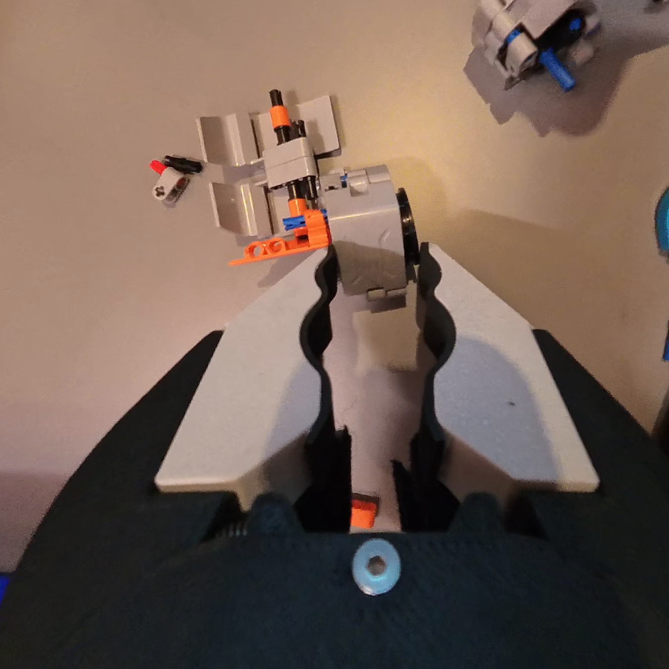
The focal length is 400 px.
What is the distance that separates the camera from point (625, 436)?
0.066 meters

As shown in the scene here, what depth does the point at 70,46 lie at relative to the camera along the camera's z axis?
186 millimetres

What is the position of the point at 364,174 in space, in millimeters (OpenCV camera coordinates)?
(12, -58, 137)

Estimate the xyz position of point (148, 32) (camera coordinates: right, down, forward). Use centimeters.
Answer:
(-8.3, -13.9, 17.9)

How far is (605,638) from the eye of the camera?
0.044 m

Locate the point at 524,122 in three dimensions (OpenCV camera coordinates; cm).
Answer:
(8.4, -9.3, 15.5)

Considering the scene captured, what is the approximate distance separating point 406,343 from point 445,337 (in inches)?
3.31

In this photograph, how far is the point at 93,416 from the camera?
21.1 cm

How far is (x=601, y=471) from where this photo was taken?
0.062 meters

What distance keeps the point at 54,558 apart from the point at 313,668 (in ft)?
0.128

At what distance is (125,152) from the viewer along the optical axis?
0.189 m

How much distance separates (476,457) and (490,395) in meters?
0.014

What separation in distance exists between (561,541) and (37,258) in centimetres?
23.6

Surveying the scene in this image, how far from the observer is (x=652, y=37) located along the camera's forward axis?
0.458 feet

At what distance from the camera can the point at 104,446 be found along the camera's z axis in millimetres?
76

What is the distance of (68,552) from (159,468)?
1.4cm

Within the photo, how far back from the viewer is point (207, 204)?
0.186 m

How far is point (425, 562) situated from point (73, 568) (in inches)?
1.82
